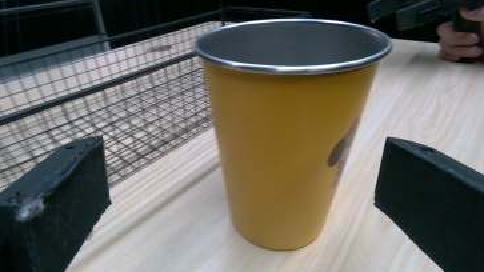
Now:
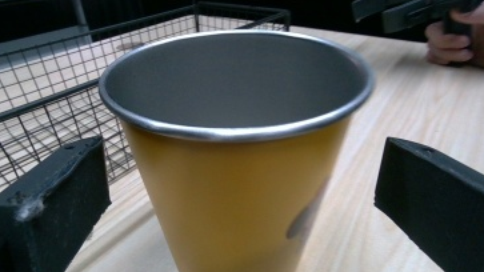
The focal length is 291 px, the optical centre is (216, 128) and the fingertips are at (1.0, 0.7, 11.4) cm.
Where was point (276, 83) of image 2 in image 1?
[306, 60]
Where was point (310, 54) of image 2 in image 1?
[335, 34]
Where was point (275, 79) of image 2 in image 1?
[305, 56]
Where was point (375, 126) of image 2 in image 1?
[391, 111]
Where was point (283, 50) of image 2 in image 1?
[311, 32]
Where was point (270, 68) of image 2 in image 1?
[300, 48]
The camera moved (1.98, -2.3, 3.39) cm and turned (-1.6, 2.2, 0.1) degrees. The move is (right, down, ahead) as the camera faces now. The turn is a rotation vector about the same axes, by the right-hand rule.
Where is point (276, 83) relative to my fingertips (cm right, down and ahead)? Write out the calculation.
Match in image 1: (306, 60)
Lens distortion: small
With the camera's turn undone = (306, 60) rotated by (1.6, -2.2, -0.1) degrees = (294, 52)
Disparity in y = 52 - 83 = -31 px
Pixels from centre = 52 - 128 = -76 px
Depth = (focal length * move down - pixels from centre * move ahead) / disparity = (291 * (-2.3) - (-76) * 3.39) / (-31) = (-669.3 - (-257.64)) / (-31) = -411.66 / (-31) = 13.3 cm
Right of the camera = (x - centre x) * depth / focal length = (276 - 216) * 13.3 / 291 = 2.7 cm
Down from the camera = (y - centre y) * depth / focal length = (83 - 128) * 13.3 / 291 = -2.1 cm
Offset = (right, down, depth) - fingertips = (2.7, -2.1, 13.3) - (1.0, 0.7, 11.4) = (1.7, -2.8, 1.9) cm
Would closing now pinch that exact spot? no
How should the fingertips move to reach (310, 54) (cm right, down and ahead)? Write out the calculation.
Match in image 1: (335, 34)
Lens distortion: small
With the camera's turn undone = (335, 34) rotated by (1.6, -2.2, -0.1) degrees = (323, 26)
Disparity in y = 26 - 54 = -28 px
Pixels from centre = 26 - 128 = -102 px
Depth = (focal length * move down - pixels from centre * move ahead) / disparity = (291 * (-2.3) - (-102) * 3.39) / (-28) = (-669.3 - (-345.78)) / (-28) = -323.52 / (-28) = 11.6 cm
Right of the camera = (x - centre x) * depth / focal length = (310 - 216) * 11.6 / 291 = 3.7 cm
Down from the camera = (y - centre y) * depth / focal length = (54 - 128) * 11.6 / 291 = -2.9 cm
Offset = (right, down, depth) - fingertips = (3.7, -2.9, 11.6) - (1.0, 0.7, 11.4) = (2.7, -3.6, 0.2) cm
Would closing now pinch that exact spot? no
